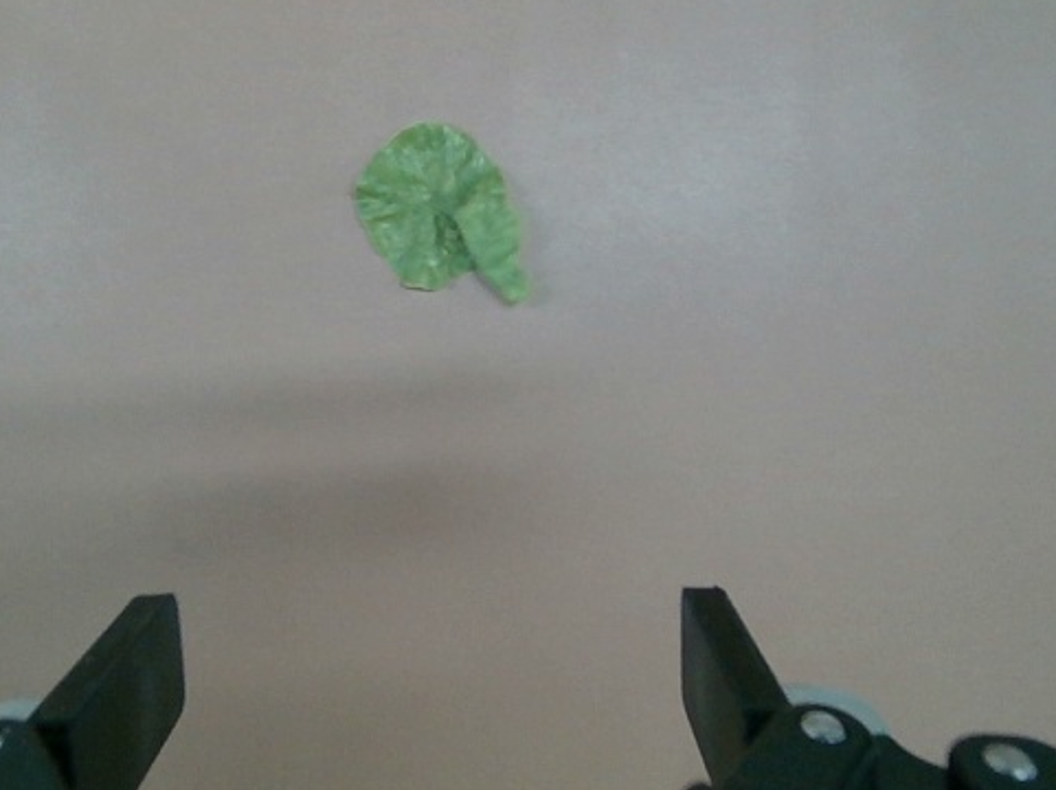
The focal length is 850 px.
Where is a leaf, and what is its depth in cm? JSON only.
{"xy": [437, 218], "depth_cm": 61.3}
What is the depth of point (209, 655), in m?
0.637
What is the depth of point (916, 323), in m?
0.602
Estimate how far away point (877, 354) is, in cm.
60.4
